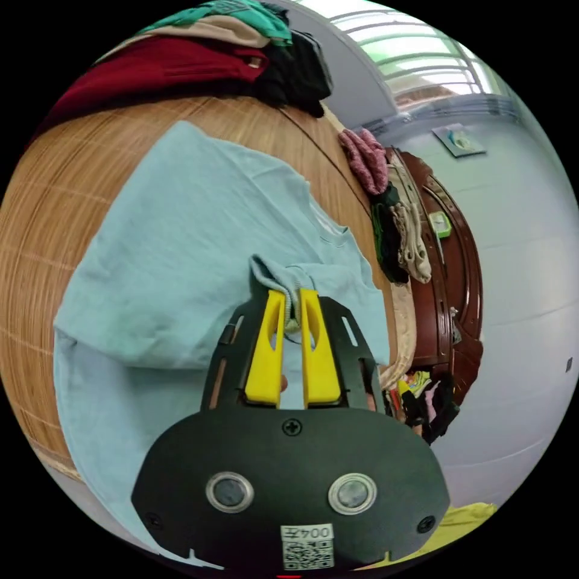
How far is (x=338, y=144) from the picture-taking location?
29.33 inches

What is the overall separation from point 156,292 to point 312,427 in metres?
0.173

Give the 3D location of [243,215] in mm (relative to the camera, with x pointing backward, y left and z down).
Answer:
(-235, 71, -119)

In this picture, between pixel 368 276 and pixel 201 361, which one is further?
pixel 368 276

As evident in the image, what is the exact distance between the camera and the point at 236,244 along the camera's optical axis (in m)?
0.220

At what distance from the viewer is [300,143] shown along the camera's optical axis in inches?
16.79

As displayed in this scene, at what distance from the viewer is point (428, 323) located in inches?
38.55

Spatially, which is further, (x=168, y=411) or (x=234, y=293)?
(x=234, y=293)

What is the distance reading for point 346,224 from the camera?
557 mm

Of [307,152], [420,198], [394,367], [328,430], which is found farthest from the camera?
[420,198]

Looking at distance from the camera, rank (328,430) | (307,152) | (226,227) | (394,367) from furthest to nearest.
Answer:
1. (394,367)
2. (307,152)
3. (226,227)
4. (328,430)

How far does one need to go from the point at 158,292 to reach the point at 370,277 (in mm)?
618

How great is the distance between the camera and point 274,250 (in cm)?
27.4

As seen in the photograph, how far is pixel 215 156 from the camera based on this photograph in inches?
7.66

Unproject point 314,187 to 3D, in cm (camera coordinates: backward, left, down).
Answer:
(-43.2, -6.7, -30.7)

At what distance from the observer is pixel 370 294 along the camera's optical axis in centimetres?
56.5

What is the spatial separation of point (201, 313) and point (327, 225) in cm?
38.5

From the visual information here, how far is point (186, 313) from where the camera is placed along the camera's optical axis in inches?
6.24

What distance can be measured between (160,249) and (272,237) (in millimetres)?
174

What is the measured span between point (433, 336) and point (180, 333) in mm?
1410

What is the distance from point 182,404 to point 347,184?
908mm

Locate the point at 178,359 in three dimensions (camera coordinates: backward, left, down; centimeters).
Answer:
(-13.9, 11.0, 6.4)
